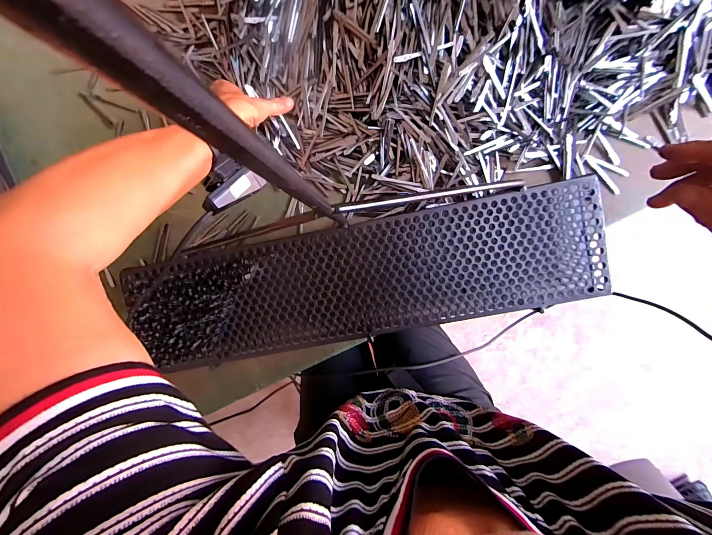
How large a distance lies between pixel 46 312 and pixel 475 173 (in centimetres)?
43.9

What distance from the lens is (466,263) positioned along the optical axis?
14.95 inches

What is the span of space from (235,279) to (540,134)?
1.416ft

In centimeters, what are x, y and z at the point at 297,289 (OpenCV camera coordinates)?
(-7.4, 2.8, 39.4)

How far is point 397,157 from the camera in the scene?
0.422 m

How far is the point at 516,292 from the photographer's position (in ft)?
1.251

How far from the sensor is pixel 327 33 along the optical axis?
1.277 ft

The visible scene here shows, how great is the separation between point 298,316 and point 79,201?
0.817 ft

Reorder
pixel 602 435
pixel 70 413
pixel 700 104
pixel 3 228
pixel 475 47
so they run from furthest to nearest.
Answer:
pixel 602 435
pixel 700 104
pixel 475 47
pixel 3 228
pixel 70 413

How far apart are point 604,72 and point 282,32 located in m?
0.402

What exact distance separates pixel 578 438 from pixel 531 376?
269 millimetres

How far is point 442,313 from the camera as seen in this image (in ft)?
1.267

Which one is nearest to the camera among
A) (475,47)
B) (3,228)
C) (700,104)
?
(3,228)

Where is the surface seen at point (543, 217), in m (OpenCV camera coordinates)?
(0.225, -0.060, 0.373)

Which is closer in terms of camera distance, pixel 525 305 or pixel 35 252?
pixel 35 252

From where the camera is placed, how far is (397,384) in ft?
1.600

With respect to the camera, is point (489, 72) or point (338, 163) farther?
point (338, 163)

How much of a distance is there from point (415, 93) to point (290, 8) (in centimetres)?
19.0

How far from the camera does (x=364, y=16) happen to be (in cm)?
36.9

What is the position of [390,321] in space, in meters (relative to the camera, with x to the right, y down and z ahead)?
(0.044, 0.068, 0.393)

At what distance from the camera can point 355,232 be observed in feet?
1.265

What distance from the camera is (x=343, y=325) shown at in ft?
1.302

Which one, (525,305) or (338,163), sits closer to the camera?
(525,305)
